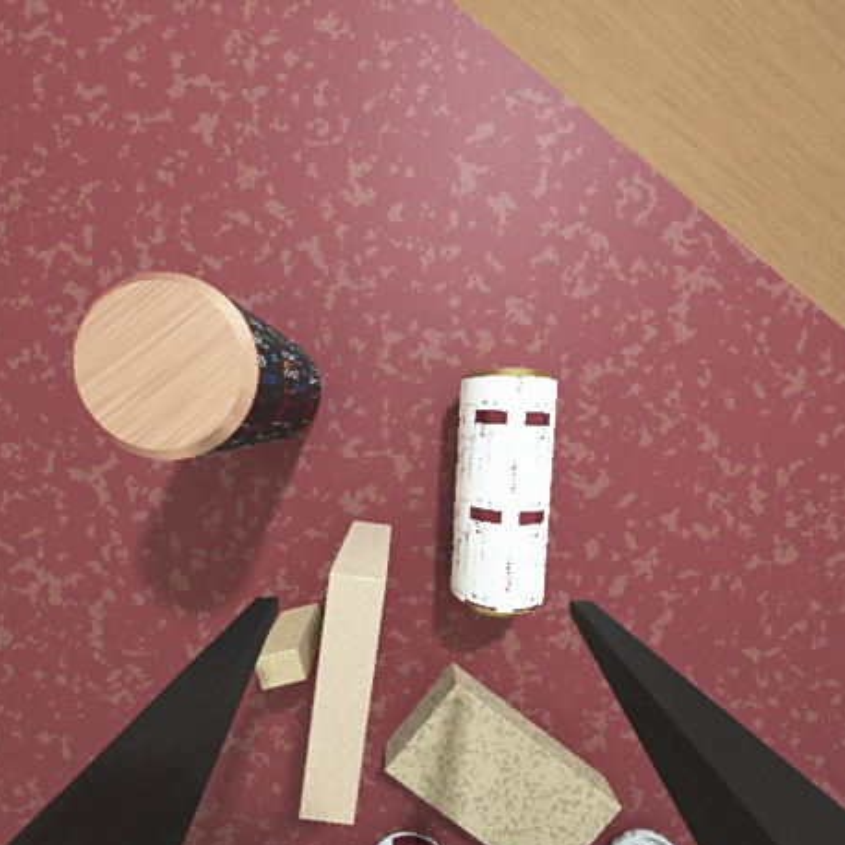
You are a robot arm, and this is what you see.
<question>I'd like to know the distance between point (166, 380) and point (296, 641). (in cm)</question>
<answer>around 15.7 cm</answer>
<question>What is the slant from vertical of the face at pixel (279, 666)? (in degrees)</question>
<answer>around 90 deg</answer>
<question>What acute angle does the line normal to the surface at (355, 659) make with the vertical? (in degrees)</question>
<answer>around 0 deg</answer>
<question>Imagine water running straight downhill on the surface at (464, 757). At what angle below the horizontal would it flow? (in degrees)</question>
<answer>around 0 deg</answer>
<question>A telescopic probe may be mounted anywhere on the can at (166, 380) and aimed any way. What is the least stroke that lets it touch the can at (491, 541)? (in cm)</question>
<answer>around 8.5 cm</answer>
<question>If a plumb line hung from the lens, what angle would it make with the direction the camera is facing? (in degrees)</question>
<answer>around 3 deg</answer>
